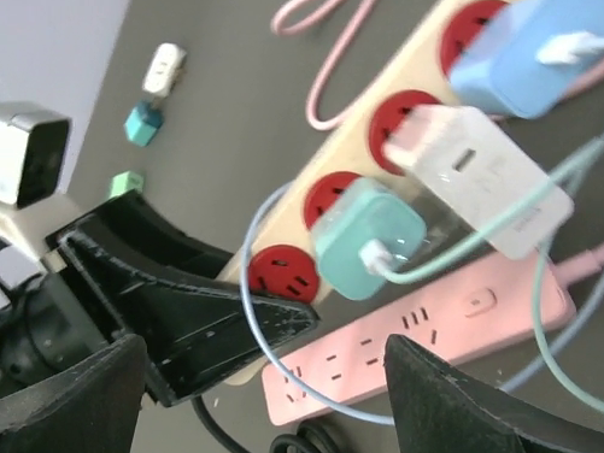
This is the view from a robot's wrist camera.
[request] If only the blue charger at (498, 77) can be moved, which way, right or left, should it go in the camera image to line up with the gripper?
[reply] left
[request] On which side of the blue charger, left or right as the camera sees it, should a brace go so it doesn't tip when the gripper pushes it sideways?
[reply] right
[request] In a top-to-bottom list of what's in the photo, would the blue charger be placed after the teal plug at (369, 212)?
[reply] no
